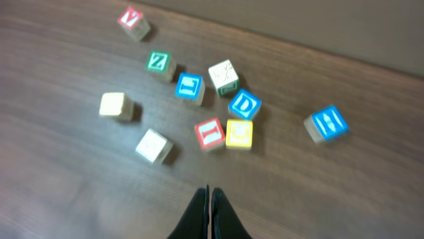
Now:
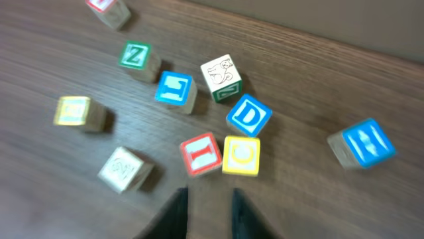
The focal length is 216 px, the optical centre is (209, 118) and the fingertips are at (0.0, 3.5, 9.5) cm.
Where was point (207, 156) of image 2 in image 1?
[214, 134]
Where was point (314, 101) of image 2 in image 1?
[294, 95]
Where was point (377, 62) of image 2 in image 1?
[342, 65]
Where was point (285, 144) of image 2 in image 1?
[272, 127]
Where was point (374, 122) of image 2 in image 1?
[334, 107]
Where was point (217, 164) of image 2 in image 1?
[222, 140]
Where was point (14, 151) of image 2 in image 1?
[65, 137]
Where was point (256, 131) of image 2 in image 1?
[249, 116]
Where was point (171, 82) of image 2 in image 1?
[186, 81]
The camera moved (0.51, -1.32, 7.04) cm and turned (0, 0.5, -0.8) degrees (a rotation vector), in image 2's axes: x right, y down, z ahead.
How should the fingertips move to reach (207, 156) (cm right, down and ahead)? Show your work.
Same point in image 1: (214, 134)
Lens distortion: small
Without the rotation = (214, 134) rotated by (0, -0.5, 0.8) degrees = (212, 134)
Parallax in y = 134 − 156 = -22 px
Pixels from centre = 134 − 118 = 16 px
Depth = (focal length × move down − pixels from centre × move ahead) ÷ parallax = (216 × (-1.32) − 16 × 7.04) ÷ (-22) = (-285.12 − 112.64) ÷ (-22) = -397.76 ÷ (-22) = 18.1 cm
Right of the camera = (x − centre x) × depth ÷ focal length = (207 − 209) × 18.1 ÷ 216 = -0.2 cm
Down from the camera = (y − centre y) × depth ÷ focal length = (156 − 118) × 18.1 ÷ 216 = 3.2 cm
From the fingertips = (right, down, depth) − fingertips = (-0.2, 3.2, 18.1) − (0.0, 3.5, 9.5) = (-0.2, -0.3, 8.6) cm
Between the fingers? no
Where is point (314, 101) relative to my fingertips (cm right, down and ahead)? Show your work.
Same point in image 1: (294, 95)
Lens distortion: small
Without the rotation = (294, 95) rotated by (0, -0.5, 0.8) degrees = (292, 96)
Parallax in x = 292 − 314 = -22 px
Pixels from centre = 292 − 209 = 83 px
Depth = (focal length × move right − pixels from centre × move ahead) ÷ parallax = (216 × 0.51 − 83 × 7.04) ÷ (-22) = (110.16 − 584.32) ÷ (-22) = -474.16 ÷ (-22) = 21.6 cm
Right of the camera = (x − centre x) × depth ÷ focal length = (314 − 209) × 21.6 ÷ 216 = 10.5 cm
Down from the camera = (y − centre y) × depth ÷ focal length = (101 − 118) × 21.6 ÷ 216 = -1.7 cm
From the fingertips = (right, down, depth) − fingertips = (10.5, -1.7, 21.6) − (0.0, 3.5, 9.5) = (10.5, -5.2, 12.1) cm
Between the fingers? no
